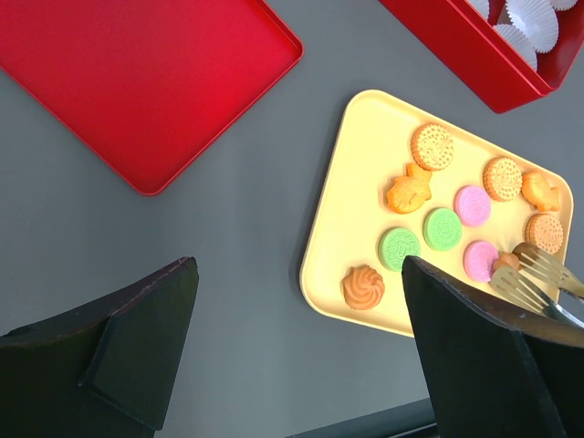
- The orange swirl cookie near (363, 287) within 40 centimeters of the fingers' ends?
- yes
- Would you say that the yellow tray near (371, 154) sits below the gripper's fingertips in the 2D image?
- no
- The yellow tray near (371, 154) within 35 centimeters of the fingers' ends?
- yes
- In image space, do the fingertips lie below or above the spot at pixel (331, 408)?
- above
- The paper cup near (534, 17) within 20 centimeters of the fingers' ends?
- no
